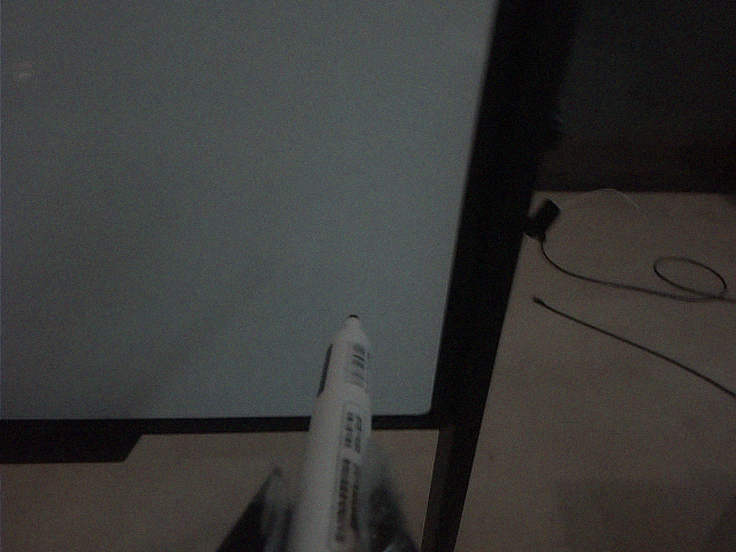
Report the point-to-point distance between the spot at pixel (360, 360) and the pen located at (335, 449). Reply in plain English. Around 1.5 inches, point to point.
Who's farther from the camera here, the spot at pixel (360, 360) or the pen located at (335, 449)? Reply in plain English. The spot at pixel (360, 360).
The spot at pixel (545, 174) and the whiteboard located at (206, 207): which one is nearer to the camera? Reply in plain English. The whiteboard located at (206, 207), I think.
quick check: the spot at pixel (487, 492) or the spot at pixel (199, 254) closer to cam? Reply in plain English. It looks like the spot at pixel (199, 254) is nearer.
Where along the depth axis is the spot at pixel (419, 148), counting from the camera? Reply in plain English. Estimated at 11.2 inches.
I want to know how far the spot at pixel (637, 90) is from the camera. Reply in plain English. That's 87.8 inches.
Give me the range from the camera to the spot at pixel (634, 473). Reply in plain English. About 44.9 inches.
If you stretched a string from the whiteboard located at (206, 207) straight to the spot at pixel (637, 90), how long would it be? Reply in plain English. 94.6 inches
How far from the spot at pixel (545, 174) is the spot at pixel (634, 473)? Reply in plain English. About 61.8 inches apart.
